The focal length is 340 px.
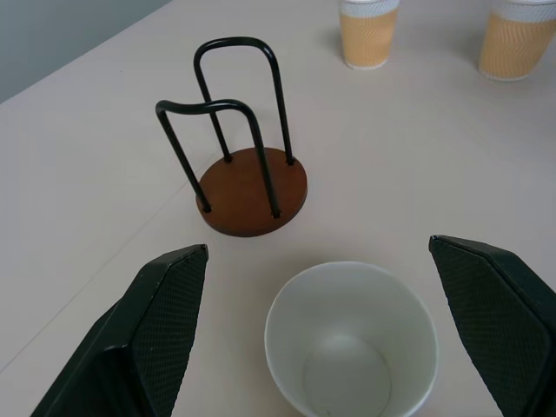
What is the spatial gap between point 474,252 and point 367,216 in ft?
0.661

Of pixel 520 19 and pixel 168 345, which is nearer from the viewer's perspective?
pixel 168 345

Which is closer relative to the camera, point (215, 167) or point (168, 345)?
point (168, 345)

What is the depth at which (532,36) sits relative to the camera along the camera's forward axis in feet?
1.047

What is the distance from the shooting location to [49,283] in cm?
28.4

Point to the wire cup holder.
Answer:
(253, 186)

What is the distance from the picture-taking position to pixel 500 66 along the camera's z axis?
347 millimetres

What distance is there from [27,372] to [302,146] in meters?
0.291

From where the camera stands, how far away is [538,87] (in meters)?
0.356

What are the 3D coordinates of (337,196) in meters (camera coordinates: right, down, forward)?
(0.051, -0.011, 0.299)

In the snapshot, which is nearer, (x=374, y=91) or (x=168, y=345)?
(x=168, y=345)

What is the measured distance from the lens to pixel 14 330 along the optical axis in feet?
0.858

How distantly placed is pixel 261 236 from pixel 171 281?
0.688 ft

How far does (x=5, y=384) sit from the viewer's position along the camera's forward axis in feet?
0.780

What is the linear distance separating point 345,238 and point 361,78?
9.01 inches

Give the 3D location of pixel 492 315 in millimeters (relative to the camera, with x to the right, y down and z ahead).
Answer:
(46, 23, 73)

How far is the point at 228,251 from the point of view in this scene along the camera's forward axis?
0.281m

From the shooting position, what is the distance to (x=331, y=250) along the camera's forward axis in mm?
267
